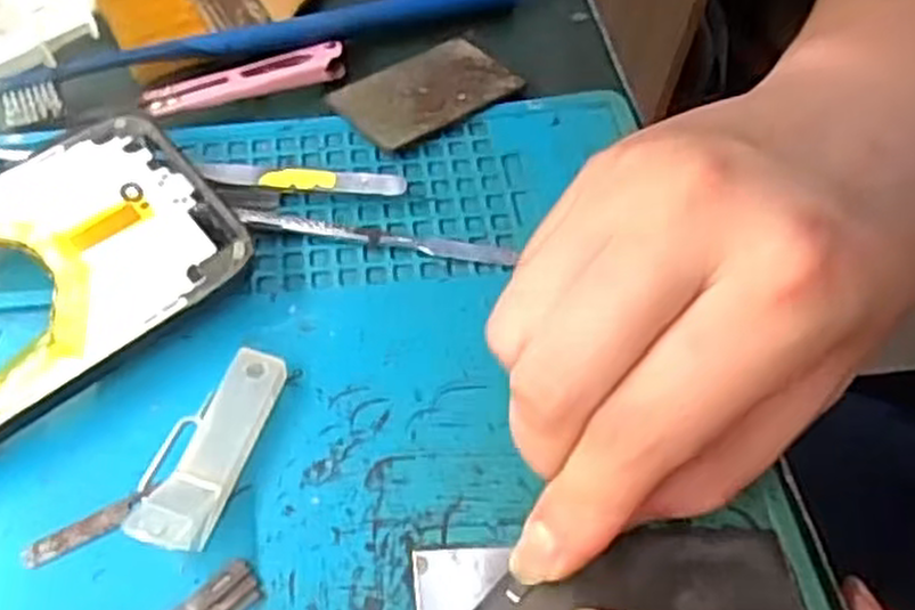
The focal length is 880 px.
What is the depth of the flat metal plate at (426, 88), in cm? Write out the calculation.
Opposite edges: (352, 127), (499, 63)
Real size ≈ 5.5 cm
Apparent size = √((499 − 352)² + (127 − 63)²) = 160 px
Depth = focal length × real size ÷ apparent size = 880 × 5.5 ÷ 160 = 30.2 cm
